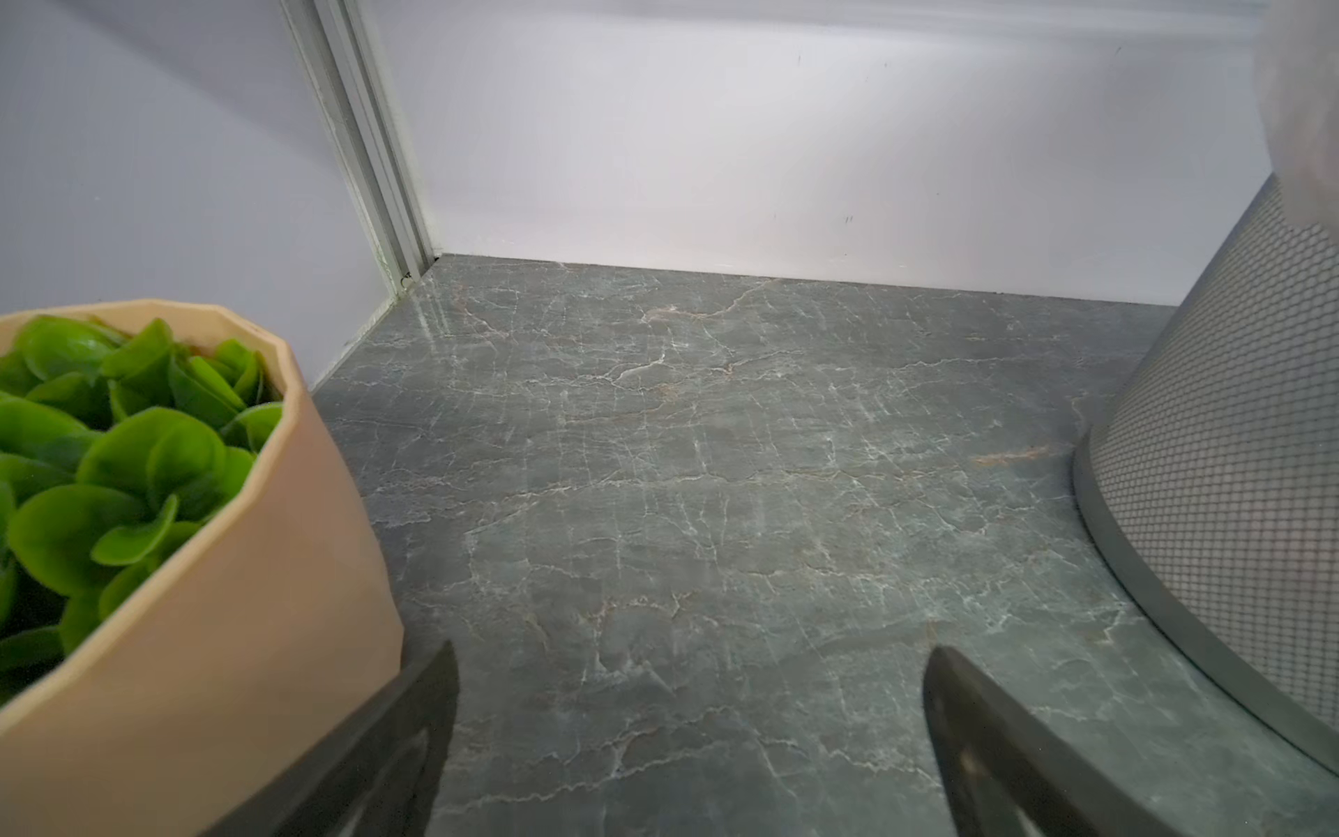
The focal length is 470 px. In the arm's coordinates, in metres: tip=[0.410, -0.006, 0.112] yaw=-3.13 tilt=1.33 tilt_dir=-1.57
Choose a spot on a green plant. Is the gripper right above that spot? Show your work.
Green plant: at (137, 423)
Going straight down, the gripper lands at: (664, 815)
Gap right in the image ~ -0.119 m
Gap up in the image ~ 0.039 m
Image right, in the arm's axes = (cos(yaw), sin(yaw)) = (cos(-3.13), sin(-3.13)) = (-1.000, -0.012)
Image up, in the arm's axes = (-sin(yaw), cos(yaw)) = (0.012, -1.000)
Move = gap right * image right + gap up * image up = -0.119 * (-1.000, -0.012) + 0.039 * (0.012, -1.000) = (0.119, -0.038) m
New position = tip + move = (0.410, -0.006) + (0.119, -0.038) = (0.529, -0.044) m
Length of the move = sqrt(0.119**2 + (-0.038)**2) = 0.125 m
Lined up (within 0.02 m)? 0.125 >= 0.02, so no
